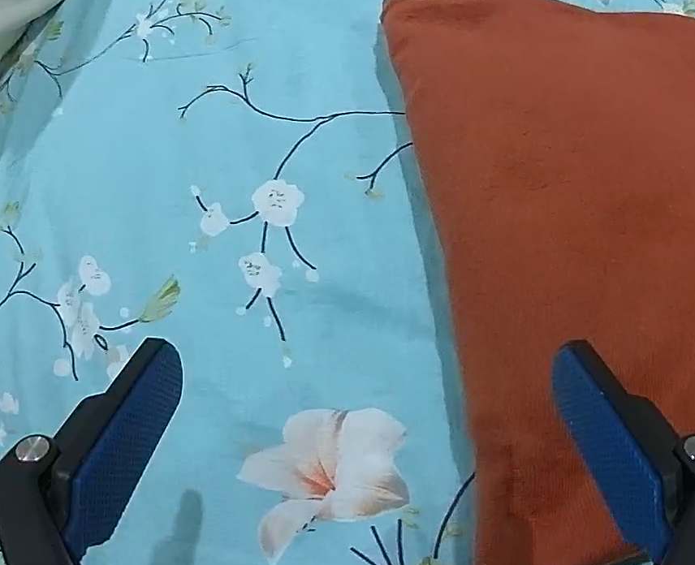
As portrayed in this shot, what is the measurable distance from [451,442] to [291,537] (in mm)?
71

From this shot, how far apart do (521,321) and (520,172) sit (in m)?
0.068

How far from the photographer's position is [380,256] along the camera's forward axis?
23.3 cm

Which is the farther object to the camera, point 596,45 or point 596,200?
point 596,45

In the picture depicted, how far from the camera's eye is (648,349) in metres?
0.158

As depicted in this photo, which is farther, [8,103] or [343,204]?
[8,103]

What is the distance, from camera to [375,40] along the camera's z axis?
0.304 meters

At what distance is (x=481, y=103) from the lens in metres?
0.225

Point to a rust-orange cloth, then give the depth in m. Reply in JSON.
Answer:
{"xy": [644, 213], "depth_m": 0.182}

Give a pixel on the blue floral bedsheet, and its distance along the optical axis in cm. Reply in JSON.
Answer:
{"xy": [230, 114], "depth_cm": 29.5}

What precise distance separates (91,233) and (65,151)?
0.088 metres

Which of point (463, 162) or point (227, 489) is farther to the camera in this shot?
point (463, 162)

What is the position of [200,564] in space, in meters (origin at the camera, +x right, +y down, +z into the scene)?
(-0.058, 0.114, 0.172)

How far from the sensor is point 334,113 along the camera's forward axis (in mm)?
281

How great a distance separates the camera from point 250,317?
22.8cm

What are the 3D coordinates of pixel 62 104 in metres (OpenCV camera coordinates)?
(-0.226, -0.131, 0.331)

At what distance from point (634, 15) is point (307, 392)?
303 mm

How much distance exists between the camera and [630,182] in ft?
0.624

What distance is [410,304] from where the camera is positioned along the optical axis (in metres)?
0.219
